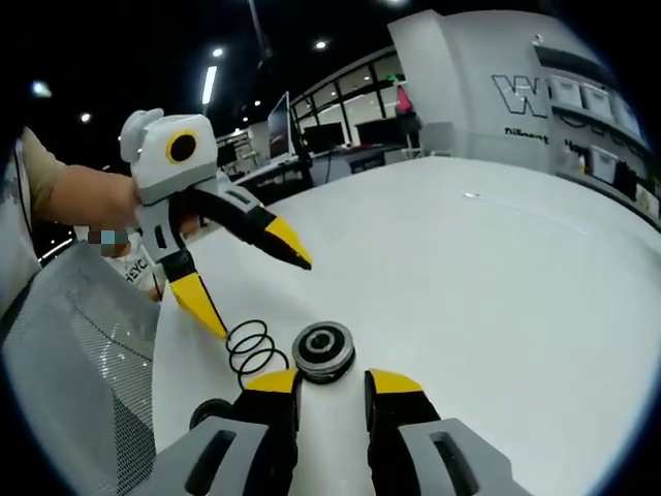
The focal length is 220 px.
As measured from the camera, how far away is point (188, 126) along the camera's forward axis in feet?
0.384

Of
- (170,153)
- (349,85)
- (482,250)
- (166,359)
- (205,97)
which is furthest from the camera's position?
(349,85)

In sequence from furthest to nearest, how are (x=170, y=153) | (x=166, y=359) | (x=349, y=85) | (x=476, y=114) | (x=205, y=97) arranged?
1. (x=349, y=85)
2. (x=205, y=97)
3. (x=476, y=114)
4. (x=166, y=359)
5. (x=170, y=153)

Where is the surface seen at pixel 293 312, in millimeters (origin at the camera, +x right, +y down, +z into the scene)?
(-37, 47, 197)

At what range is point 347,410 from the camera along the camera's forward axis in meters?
0.109

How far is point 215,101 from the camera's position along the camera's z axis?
260.9 cm

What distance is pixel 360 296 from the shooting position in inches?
7.77

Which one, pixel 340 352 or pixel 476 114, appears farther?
pixel 476 114

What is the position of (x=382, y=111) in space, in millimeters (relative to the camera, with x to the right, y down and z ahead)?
(788, -2409, 2823)

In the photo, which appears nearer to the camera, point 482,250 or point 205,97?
point 482,250

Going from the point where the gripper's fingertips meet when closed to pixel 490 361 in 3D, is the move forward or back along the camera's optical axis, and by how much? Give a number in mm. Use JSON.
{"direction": "back", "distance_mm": 18}

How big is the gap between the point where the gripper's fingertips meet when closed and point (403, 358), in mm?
44

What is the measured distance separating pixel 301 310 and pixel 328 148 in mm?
2538

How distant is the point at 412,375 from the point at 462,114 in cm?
237.3

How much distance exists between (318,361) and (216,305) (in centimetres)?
16.8

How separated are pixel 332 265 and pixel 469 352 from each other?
0.575 ft

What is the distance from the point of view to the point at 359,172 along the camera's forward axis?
2007 millimetres

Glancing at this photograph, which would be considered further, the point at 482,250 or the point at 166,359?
the point at 482,250

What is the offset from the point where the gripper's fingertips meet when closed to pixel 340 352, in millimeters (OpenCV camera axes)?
(0, -5, 2)

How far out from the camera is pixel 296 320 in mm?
186

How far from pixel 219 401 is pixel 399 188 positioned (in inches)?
20.20

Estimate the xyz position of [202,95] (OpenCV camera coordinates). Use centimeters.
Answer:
(-196.6, -250.2, 211.2)

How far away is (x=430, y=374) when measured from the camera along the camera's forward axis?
11.6 cm

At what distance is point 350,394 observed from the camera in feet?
0.389

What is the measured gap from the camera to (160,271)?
0.398 ft

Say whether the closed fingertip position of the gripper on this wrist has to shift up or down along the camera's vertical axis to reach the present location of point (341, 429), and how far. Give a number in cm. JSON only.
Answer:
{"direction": "down", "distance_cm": 3.5}

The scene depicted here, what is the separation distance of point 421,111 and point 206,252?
2469mm
